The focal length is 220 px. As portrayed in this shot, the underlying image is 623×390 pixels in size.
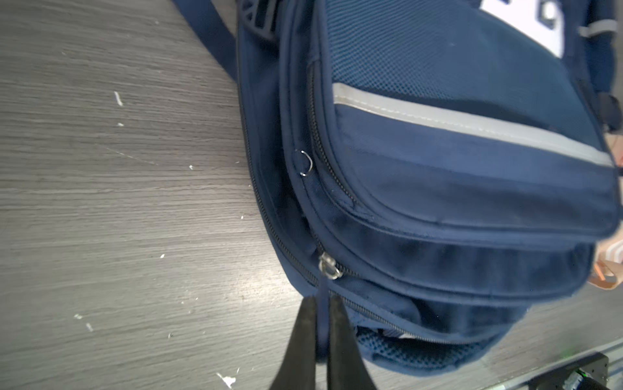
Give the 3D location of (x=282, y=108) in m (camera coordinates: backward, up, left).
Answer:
(-0.124, 0.043, 0.019)

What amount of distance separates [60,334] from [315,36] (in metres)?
0.265

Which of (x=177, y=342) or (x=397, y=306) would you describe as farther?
(x=177, y=342)

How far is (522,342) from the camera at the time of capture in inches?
13.20

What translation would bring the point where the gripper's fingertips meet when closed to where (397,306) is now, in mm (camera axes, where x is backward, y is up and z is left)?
(-35, -14, -49)

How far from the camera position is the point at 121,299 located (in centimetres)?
17.3

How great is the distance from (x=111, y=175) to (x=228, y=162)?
8.5 cm

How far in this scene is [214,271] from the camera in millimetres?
194

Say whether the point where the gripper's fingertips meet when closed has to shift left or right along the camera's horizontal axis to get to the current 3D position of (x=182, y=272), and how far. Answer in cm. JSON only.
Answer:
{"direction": "left", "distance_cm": 11.4}

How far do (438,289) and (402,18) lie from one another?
6.09 inches

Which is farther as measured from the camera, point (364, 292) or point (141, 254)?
point (141, 254)

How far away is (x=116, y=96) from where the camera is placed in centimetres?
16.6

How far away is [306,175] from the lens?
118 millimetres

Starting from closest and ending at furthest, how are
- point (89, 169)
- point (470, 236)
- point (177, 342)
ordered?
point (470, 236), point (89, 169), point (177, 342)

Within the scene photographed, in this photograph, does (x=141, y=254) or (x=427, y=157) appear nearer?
(x=427, y=157)

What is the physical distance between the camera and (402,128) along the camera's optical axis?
118 mm

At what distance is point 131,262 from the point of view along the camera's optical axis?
174 millimetres

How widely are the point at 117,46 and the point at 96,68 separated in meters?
0.022

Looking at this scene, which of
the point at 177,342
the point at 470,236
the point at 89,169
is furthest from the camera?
the point at 177,342

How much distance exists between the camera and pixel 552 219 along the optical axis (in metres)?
0.136

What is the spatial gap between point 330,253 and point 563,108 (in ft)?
0.738

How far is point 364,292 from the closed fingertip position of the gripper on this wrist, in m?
0.044

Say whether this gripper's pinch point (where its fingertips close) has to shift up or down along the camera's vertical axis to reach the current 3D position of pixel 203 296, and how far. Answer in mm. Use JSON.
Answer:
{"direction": "down", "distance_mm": 38}

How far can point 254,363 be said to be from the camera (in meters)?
0.209

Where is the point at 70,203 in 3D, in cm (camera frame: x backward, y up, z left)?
(-16.1, -1.0, 18.2)

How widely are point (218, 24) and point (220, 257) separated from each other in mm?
186

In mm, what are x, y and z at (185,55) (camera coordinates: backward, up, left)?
(-178, 102, 107)
